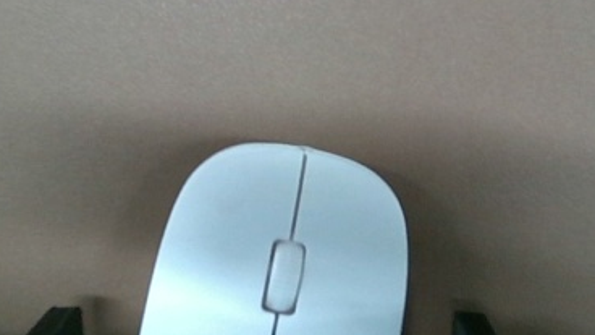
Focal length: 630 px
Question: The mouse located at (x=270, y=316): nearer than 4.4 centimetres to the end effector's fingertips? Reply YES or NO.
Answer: YES

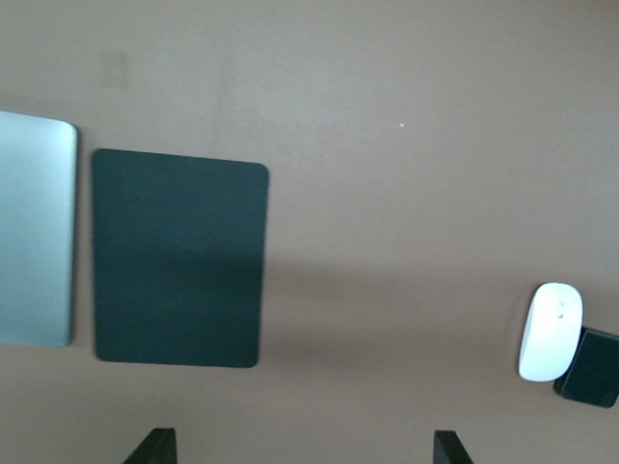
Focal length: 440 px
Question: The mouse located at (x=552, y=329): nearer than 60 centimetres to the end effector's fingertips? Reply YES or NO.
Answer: YES

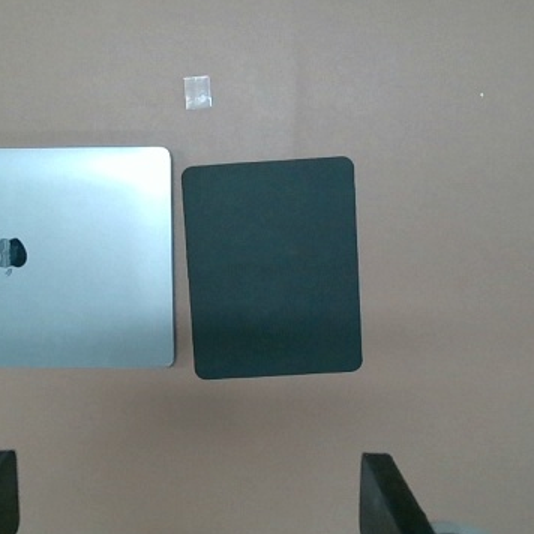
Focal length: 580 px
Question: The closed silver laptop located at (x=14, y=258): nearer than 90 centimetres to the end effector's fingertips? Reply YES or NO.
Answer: YES

